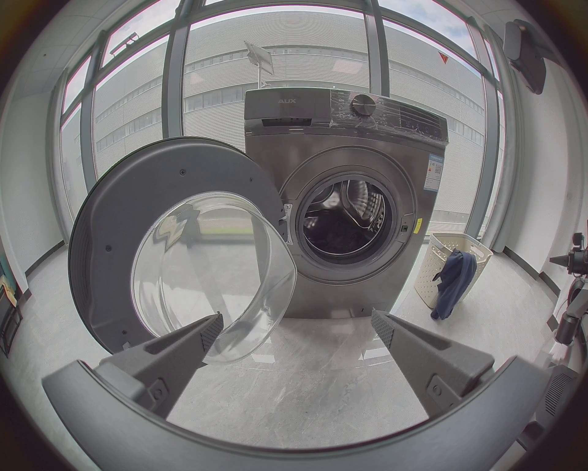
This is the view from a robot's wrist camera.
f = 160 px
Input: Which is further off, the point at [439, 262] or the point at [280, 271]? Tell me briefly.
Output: The point at [439, 262], by depth.
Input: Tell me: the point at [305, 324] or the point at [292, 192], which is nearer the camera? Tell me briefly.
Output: The point at [292, 192], I think.
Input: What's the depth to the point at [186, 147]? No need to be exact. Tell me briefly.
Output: Depth: 0.17 m.
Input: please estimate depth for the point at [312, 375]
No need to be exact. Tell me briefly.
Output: 0.46 m or so.
